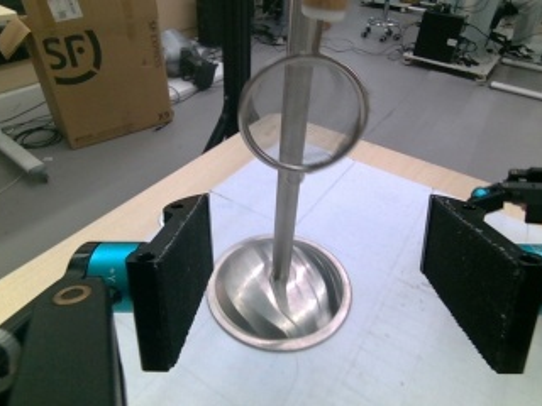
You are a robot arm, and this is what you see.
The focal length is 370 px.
Q1. Need depth of point (119, 234) from the camera.
a. 3 in
b. 9 in
c. 18 in
d. 5 in
A1. c

Q2. Need depth of point (43, 176) from the camera.
a. 61 in
b. 92 in
c. 141 in
A2. a

Q3. Need depth of point (354, 322) from the camera.
a. 14 in
b. 26 in
A3. a

Q4. Need depth of point (304, 371) from the camera.
a. 12 in
b. 9 in
c. 17 in
A4. a

Q5. Need depth of point (39, 141) from the camera.
a. 47 in
b. 21 in
c. 71 in
d. 31 in
A5. c

